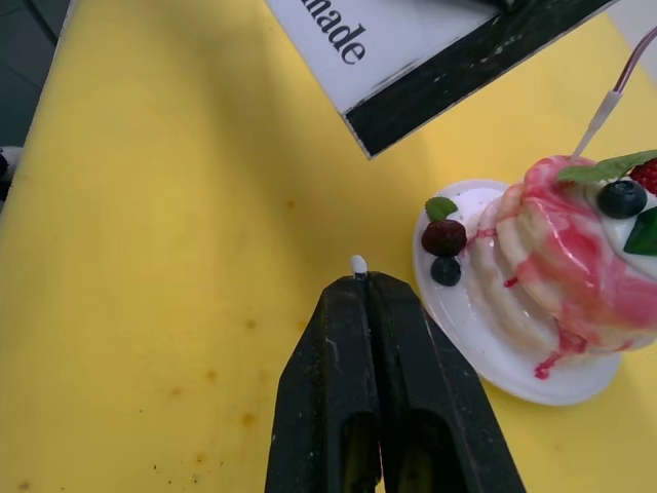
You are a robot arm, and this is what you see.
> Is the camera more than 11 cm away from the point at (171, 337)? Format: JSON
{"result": true}
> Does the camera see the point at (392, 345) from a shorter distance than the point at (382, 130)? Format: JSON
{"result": true}
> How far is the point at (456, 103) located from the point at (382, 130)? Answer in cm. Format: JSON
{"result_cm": 2.0}
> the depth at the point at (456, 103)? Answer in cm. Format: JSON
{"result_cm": 10.2}
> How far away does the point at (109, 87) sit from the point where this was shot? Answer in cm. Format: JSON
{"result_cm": 19.1}
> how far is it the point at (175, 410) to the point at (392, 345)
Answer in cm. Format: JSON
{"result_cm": 10.4}
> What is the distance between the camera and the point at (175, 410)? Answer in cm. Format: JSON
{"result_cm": 14.0}
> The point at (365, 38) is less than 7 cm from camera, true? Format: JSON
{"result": false}
